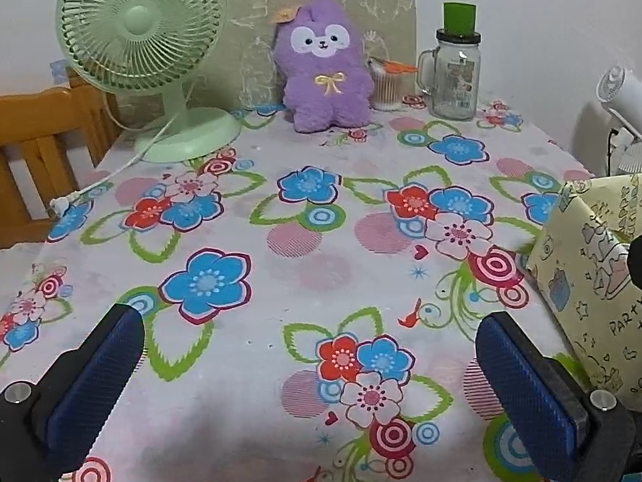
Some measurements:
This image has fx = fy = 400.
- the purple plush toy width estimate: 12.5 centimeters
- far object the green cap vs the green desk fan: the green cap
